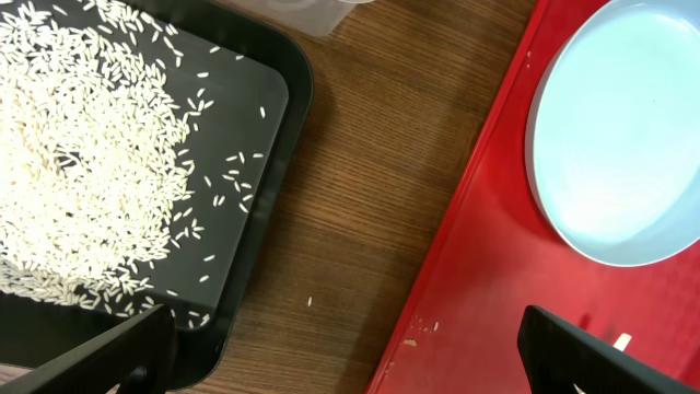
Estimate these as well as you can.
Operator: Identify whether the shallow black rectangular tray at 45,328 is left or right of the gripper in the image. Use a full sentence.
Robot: The shallow black rectangular tray at 45,328 is positioned to the gripper's left.
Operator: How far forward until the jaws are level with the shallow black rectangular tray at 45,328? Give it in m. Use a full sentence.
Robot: The approach-axis offset between the TCP and the shallow black rectangular tray at 45,328 is 0.066 m.
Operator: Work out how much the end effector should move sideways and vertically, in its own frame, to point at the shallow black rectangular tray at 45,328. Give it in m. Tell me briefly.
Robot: You'd move 0.162 m to the left and 0.072 m down.
